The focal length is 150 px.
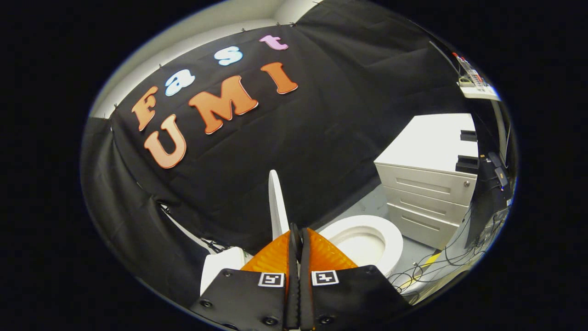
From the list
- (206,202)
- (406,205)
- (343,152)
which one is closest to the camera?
(406,205)

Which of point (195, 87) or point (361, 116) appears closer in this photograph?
point (195, 87)

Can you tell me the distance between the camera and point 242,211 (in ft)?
3.359

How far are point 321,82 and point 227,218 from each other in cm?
138.0

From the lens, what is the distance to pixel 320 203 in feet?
3.936

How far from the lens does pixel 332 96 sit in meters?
0.982

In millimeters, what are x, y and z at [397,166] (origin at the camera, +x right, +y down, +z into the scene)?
(370, -23, 475)

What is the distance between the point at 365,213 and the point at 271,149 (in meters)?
0.974

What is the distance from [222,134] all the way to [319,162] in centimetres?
69.7

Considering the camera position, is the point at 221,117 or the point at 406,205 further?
the point at 221,117

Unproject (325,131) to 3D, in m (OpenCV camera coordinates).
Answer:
(0.192, -0.325, 1.027)

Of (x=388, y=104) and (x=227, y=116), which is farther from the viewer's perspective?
(x=388, y=104)

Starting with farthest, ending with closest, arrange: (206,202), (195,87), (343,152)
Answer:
(343,152)
(206,202)
(195,87)

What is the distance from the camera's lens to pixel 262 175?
966 millimetres

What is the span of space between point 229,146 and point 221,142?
62 mm

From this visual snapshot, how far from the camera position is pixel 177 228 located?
0.777 m

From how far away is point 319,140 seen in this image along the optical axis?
1.029 metres

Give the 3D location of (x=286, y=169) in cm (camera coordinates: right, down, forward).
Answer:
(-7.5, -1.7, 101.2)

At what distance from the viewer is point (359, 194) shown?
1.301m

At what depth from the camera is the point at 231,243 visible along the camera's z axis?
113.0cm

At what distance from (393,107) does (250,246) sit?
200.9cm

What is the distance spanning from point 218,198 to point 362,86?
1.520m

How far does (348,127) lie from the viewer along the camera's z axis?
1.083m
